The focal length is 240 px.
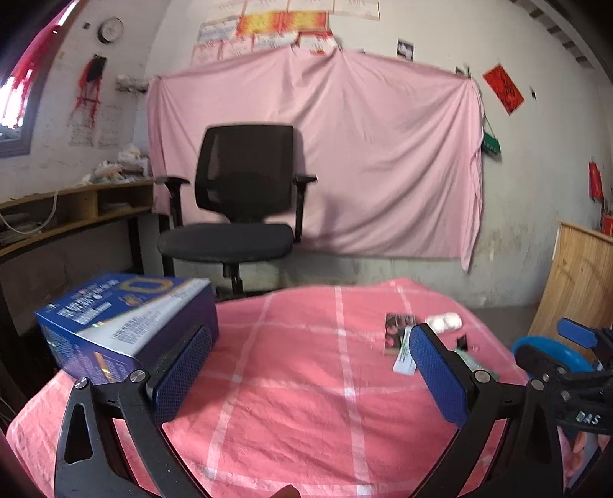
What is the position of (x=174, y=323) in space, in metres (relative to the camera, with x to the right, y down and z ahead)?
(-0.110, 0.054, 0.167)

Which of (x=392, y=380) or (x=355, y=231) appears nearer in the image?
(x=392, y=380)

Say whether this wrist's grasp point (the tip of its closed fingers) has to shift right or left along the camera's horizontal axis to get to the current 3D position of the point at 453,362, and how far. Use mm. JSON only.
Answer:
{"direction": "right", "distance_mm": 54}

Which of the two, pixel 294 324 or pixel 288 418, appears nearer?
pixel 288 418

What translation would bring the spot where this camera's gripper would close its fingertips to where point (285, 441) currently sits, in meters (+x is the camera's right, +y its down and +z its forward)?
(-0.017, 0.102, 0.006)

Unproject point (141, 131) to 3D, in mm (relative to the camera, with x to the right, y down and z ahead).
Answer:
(-1069, -814, 1067)

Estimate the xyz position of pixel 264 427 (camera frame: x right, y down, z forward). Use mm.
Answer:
(-34, 132, 147)

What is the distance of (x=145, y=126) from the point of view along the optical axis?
3.469ft

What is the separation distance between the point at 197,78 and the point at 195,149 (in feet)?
1.52

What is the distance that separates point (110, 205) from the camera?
0.80m

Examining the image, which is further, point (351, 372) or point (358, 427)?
point (351, 372)

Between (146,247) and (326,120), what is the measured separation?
135.3 centimetres

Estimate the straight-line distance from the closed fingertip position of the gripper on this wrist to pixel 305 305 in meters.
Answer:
0.20

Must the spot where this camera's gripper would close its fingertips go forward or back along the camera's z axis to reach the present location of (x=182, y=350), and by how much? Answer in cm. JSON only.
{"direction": "back", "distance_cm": 5.1}

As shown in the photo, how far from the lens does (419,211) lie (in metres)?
1.11

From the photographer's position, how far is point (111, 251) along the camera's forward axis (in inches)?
43.04

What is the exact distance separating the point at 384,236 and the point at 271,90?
3.202 ft

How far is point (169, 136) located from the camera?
1033 mm

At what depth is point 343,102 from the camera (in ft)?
3.27

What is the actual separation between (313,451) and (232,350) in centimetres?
14.4

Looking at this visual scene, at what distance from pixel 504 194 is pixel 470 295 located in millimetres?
720

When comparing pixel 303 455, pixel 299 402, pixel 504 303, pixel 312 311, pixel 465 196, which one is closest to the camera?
pixel 303 455

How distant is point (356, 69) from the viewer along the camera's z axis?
0.93 meters

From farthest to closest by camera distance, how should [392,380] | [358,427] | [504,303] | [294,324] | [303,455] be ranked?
1. [504,303]
2. [294,324]
3. [392,380]
4. [358,427]
5. [303,455]

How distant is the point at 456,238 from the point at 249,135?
4.078 feet

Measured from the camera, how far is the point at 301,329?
280 mm

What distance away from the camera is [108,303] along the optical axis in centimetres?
16.5
